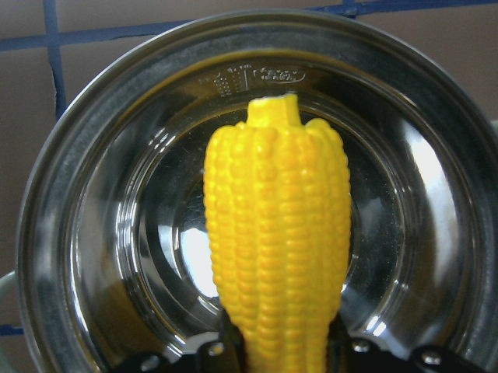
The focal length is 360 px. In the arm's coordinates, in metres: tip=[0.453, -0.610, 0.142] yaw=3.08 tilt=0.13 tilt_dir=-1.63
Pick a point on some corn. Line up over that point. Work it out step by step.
Corn: pixel (277, 200)
Where the gripper would land: (277, 317)
Gap right in the image ~ 0.000 m
Gap up in the image ~ 0.052 m
Image right, in the arm's axes = (cos(yaw), sin(yaw)) = (cos(3.08), sin(3.08)) = (-0.998, 0.062)
Image up, in the arm's axes = (-sin(yaw), cos(yaw)) = (-0.062, -0.998)
Move = gap right * image right + gap up * image up = 0.000 * (-0.998, 0.062) + 0.052 * (-0.062, -0.998) = (-0.003, -0.052) m
New position = tip + move = (0.453, -0.610) + (-0.003, -0.052) = (0.450, -0.662) m
Distance to move = sqrt((-0.003)**2 + (-0.052)**2) = 0.052 m
Lined up already (within 0.02 m)? 0.052 >= 0.02, so no
